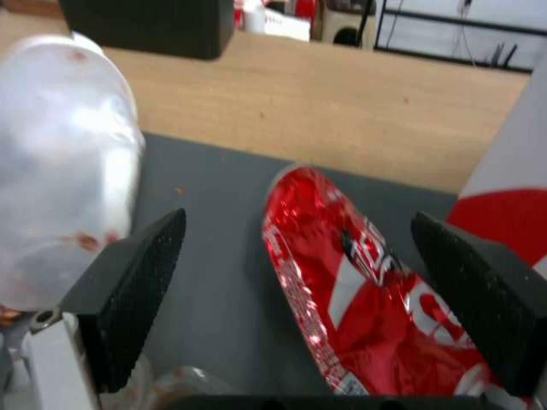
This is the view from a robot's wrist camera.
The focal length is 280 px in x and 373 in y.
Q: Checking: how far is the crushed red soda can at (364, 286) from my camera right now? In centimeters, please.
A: Approximately 15.9 centimeters.
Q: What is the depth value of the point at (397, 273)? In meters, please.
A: Approximately 0.170 meters.
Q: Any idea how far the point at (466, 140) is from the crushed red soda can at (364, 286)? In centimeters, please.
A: Approximately 24.7 centimeters.
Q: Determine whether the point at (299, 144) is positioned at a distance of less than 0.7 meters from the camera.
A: Yes.
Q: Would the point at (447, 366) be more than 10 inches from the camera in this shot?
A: No.
